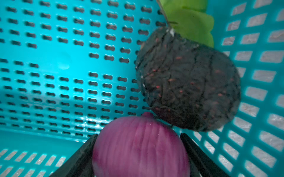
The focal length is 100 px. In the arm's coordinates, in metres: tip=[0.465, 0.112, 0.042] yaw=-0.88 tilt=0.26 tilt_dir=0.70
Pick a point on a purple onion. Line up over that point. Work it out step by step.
Purple onion: at (140, 147)
Where the gripper would land: (138, 125)
Error right in the image ≈ 0.001 m
Error up in the image ≈ 0.021 m (as if seen from straight overhead; perspective puts the point's pixel below the landing spot)
Image right, in the arm's axes = (cos(yaw), sin(yaw)) = (cos(-0.88), sin(-0.88)) = (0.637, -0.771)
Image up, in the arm's axes = (-sin(yaw), cos(yaw)) = (0.771, 0.637)
Move = error right × image right + error up × image up = 0.001 × (0.637, -0.771) + 0.021 × (0.771, 0.637) = (0.017, 0.013) m
Target = tip + move = (0.465, 0.112) + (0.017, 0.013) = (0.482, 0.125) m
Distance to move = √(0.017² + 0.013²) = 0.021 m
Lined up to begin with (within 0.02 m)? 0.021 ≥ 0.02, so no
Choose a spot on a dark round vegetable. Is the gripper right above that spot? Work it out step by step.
Dark round vegetable: at (187, 82)
Where the gripper would land: (138, 125)
Error right in the image ≈ 0.026 m
Error up in the image ≈ 0.059 m
Image right, in the arm's axes = (cos(yaw), sin(yaw)) = (cos(-0.88), sin(-0.88)) = (0.637, -0.771)
Image up, in the arm's axes = (-sin(yaw), cos(yaw)) = (0.771, 0.637)
Move = error right × image right + error up × image up = 0.026 × (0.637, -0.771) + 0.059 × (0.771, 0.637) = (0.062, 0.018) m
Target = tip + move = (0.465, 0.112) + (0.062, 0.018) = (0.527, 0.130) m
Distance to move = √(0.062² + 0.018²) = 0.065 m
Lined up (within 0.02 m)? 0.065 ≥ 0.02, so no
